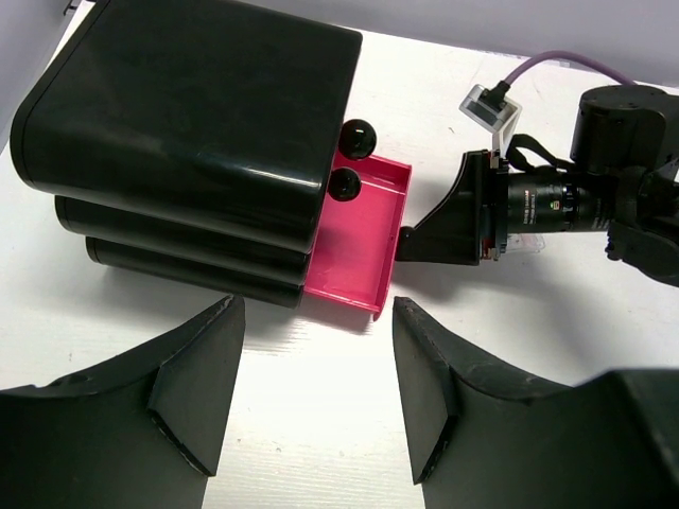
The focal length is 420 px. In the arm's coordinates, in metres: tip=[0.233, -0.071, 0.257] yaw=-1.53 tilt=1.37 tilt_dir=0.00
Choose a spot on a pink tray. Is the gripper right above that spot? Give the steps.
Pink tray: pixel (354, 248)
Spot straight below the gripper: (275, 407)
Gap right in the picture ≈ 0.069 m
Gap up in the picture ≈ 0.155 m
Picture right, in the arm's axes = (cos(yaw), sin(yaw)) = (cos(-1.53), sin(-1.53)) = (0.041, -0.999)
Picture up, in the arm's axes = (-sin(yaw), cos(yaw)) = (0.999, 0.041)
Move = gap right × picture right + gap up × picture up = 0.069 × (0.041, -0.999) + 0.155 × (0.999, 0.041) = (0.158, -0.063) m
Target = tip + move = (0.233, -0.071) + (0.158, -0.063) = (0.391, -0.134) m
Length of the move = √(0.158² + (-0.063)²) = 0.170 m
Lined up (within 0.02 m)? 0.170 ≥ 0.02, so no
